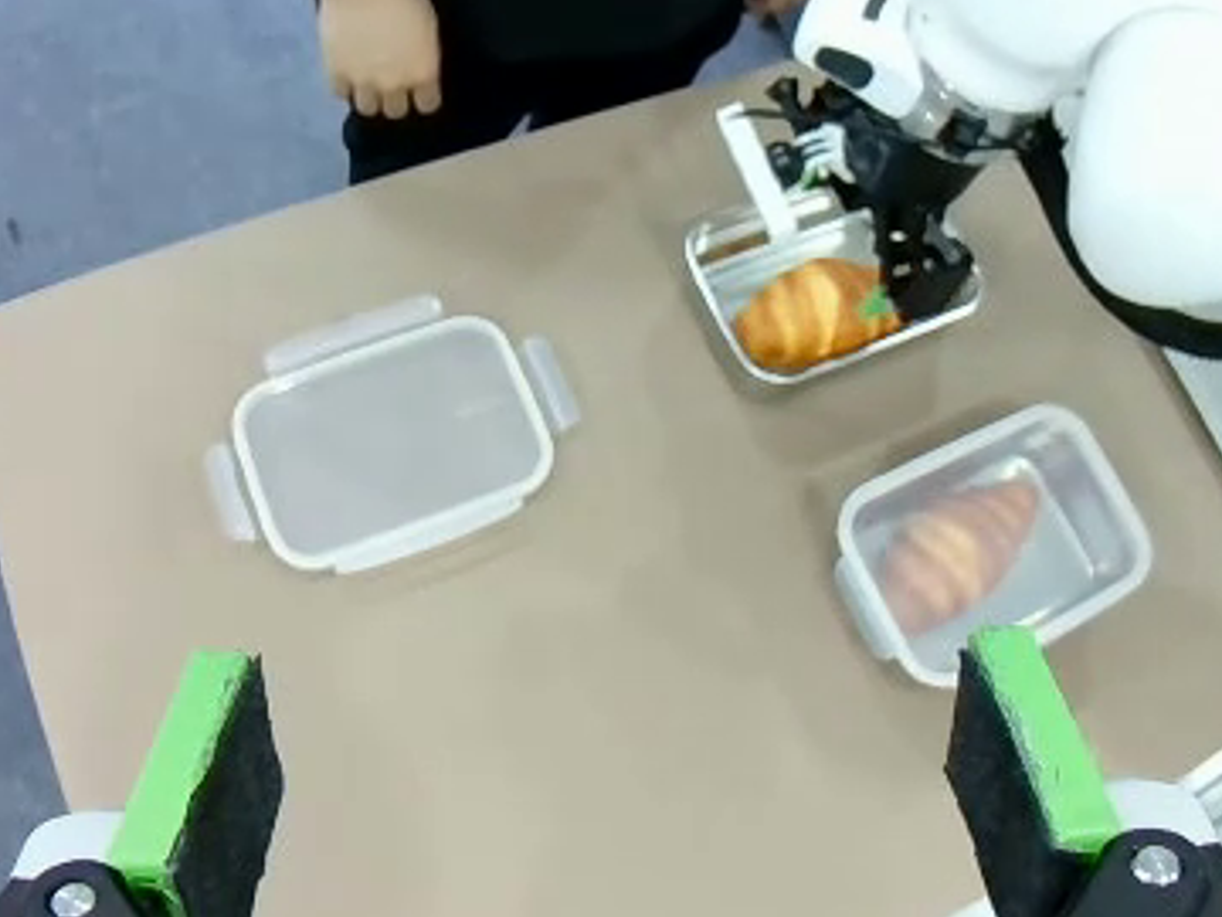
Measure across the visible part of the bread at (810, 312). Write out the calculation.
True span ≈ 6.4 cm
Endpoints: (791, 270), (832, 359)
Apparent span = √((832 - 791)² + (359 - 270)²) = 98 px
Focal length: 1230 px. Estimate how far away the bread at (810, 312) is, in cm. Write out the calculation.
Distance = focal length × true span / apparent span = 1230 × 6.4 / 98 = 80.3 cm
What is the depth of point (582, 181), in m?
0.87
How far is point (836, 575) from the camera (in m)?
0.76
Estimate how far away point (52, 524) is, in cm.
72.1
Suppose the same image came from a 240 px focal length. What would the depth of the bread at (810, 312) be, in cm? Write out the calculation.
Distance = focal length × true span / apparent span = 240 × 6.4 / 98 = 15.7 cm
